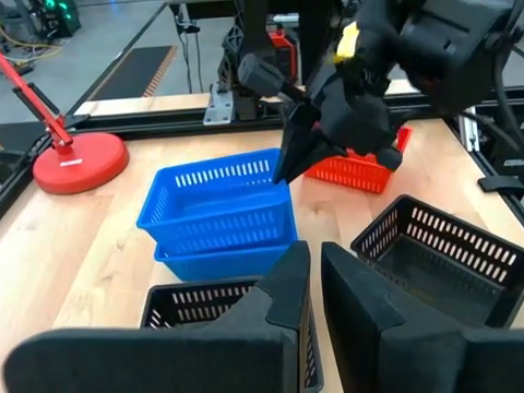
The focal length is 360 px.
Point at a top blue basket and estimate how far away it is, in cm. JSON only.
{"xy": [199, 189], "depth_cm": 44.8}
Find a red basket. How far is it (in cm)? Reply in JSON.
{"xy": [354, 170], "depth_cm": 49.2}
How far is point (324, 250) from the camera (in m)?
0.101
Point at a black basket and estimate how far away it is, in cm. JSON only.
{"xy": [461, 269], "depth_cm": 40.1}
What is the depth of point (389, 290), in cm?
7.2
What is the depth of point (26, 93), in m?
0.537
